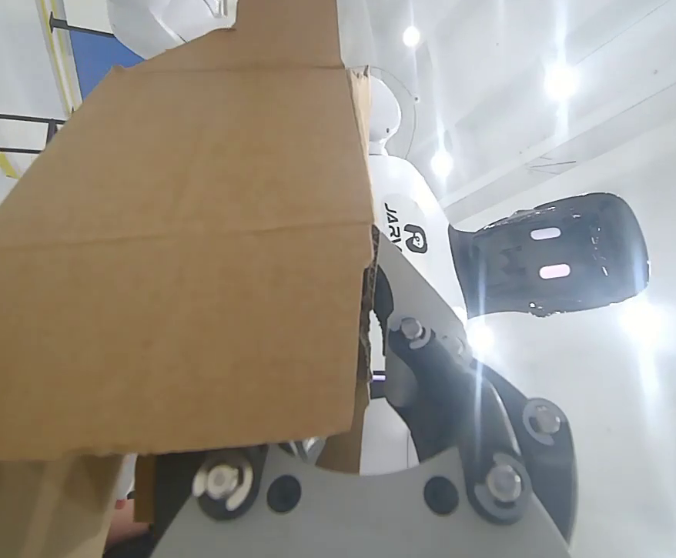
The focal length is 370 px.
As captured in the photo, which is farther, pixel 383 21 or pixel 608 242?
pixel 383 21

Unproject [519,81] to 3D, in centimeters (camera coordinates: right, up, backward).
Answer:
(221.1, 239.3, -405.3)

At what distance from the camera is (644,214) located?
11.726 ft

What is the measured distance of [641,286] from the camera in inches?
16.20

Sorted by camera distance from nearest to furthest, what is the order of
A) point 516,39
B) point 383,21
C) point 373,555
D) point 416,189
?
point 373,555 → point 416,189 → point 516,39 → point 383,21

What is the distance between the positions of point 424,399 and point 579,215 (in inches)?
18.98

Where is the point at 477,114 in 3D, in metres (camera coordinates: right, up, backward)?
(1.832, 2.153, -4.485)

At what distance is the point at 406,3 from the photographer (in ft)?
15.11

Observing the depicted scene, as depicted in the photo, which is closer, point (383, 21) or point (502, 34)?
point (502, 34)

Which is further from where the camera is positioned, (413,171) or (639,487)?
(639,487)

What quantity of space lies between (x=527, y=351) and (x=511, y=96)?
3184 mm

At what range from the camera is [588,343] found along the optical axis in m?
4.02

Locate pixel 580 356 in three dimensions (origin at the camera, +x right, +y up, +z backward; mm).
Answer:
(2792, -909, -4097)

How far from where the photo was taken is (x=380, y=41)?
198.71 inches

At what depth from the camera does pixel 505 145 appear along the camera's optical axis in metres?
4.41

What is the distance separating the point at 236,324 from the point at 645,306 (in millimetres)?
4888

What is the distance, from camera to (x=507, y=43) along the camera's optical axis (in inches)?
157.27

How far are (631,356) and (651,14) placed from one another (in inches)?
142.61

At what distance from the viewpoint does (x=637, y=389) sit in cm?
368.5

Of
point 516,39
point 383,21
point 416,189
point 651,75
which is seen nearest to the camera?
point 416,189

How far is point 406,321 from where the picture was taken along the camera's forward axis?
0.09 meters

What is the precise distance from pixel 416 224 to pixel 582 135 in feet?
15.50

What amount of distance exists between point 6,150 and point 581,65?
5.20 m
